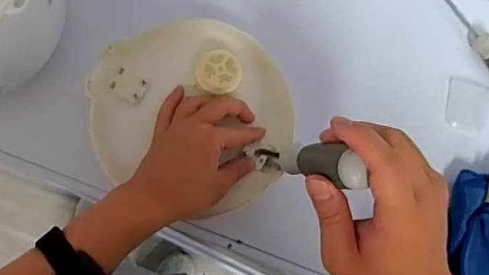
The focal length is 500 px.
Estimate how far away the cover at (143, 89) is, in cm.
51.2
